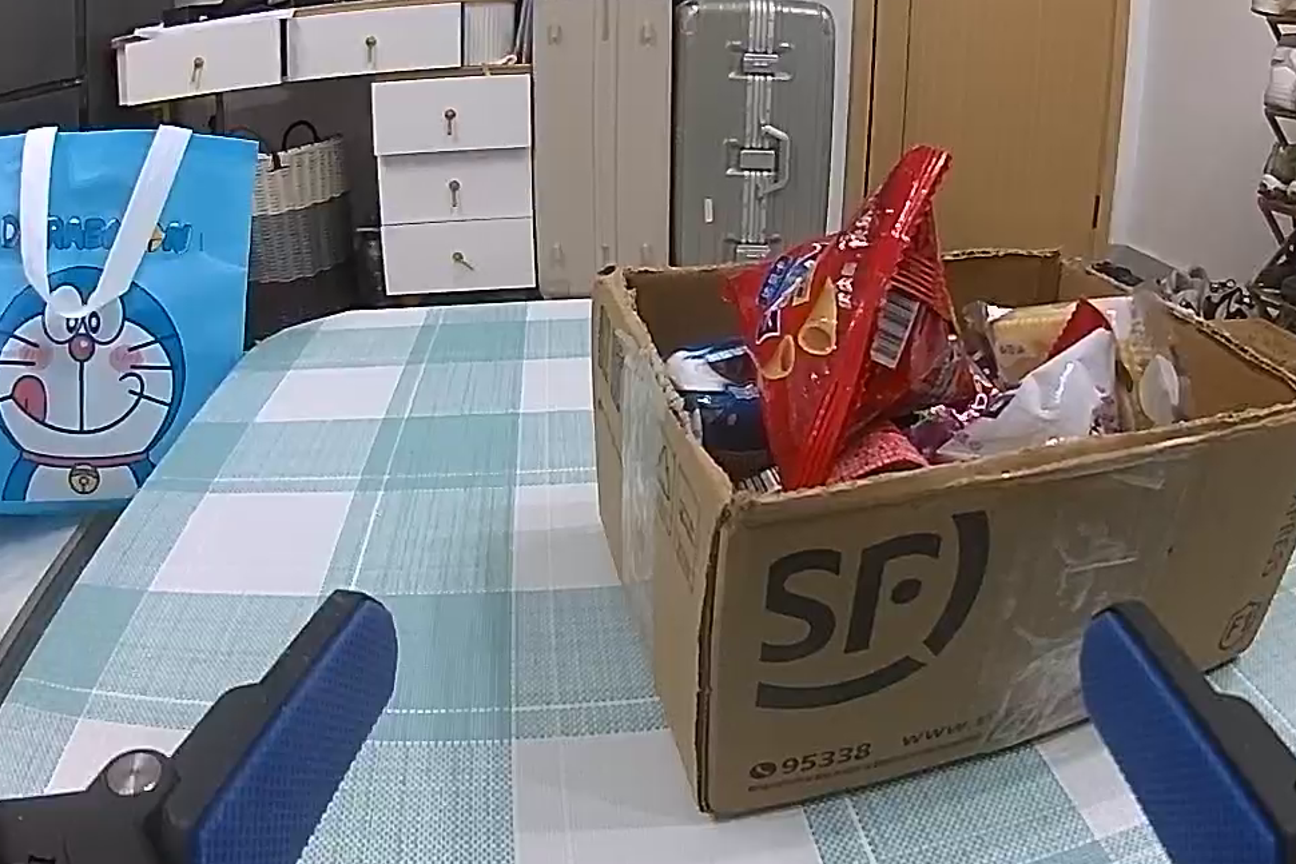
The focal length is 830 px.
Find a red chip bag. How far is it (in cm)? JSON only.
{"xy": [845, 325], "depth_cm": 26.7}
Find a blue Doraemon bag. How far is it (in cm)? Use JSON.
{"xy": [80, 275], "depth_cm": 52.5}
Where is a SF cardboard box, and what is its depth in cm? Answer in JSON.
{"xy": [830, 637], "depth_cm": 23.3}
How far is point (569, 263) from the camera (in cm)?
224.4
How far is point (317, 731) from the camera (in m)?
0.085
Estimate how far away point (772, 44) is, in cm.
207.1
